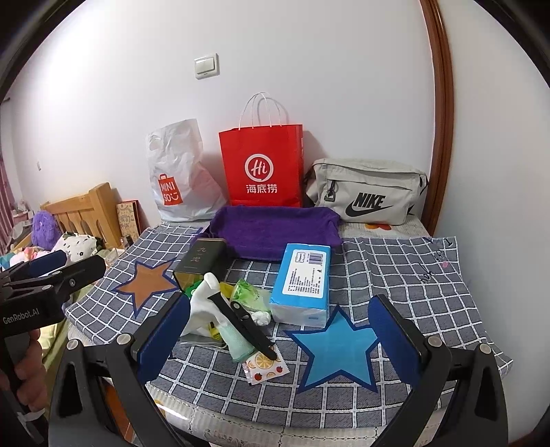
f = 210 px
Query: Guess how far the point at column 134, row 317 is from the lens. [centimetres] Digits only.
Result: 33.6
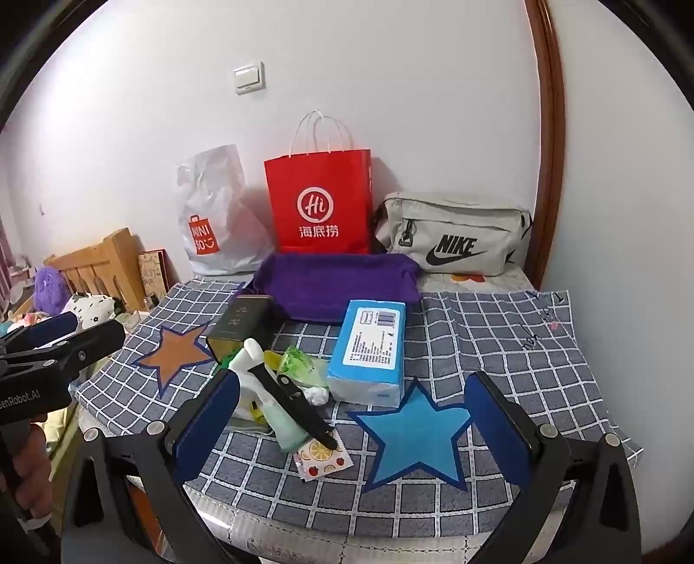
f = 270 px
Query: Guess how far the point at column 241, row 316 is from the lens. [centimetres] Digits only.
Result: 39.8
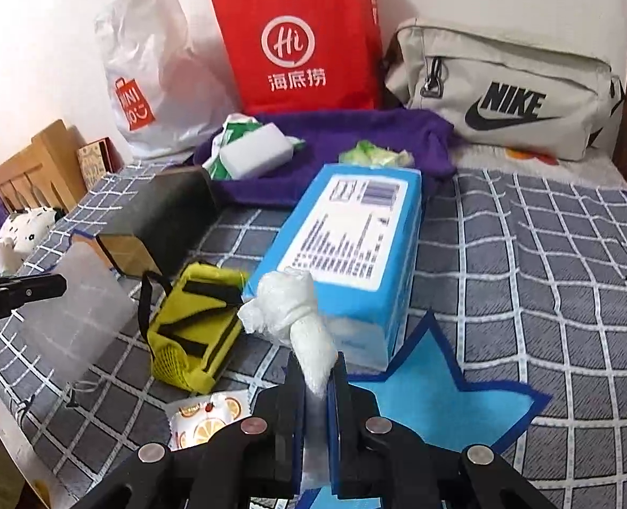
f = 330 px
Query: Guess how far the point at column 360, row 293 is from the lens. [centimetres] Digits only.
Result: 17.8
